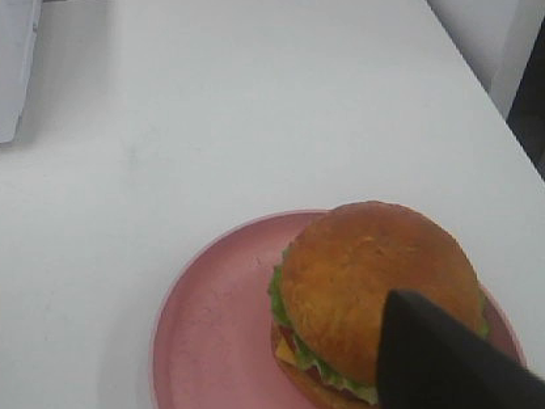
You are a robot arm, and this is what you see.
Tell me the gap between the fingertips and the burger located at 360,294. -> About 216 mm straight-line.
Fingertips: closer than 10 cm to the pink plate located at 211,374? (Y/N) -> N
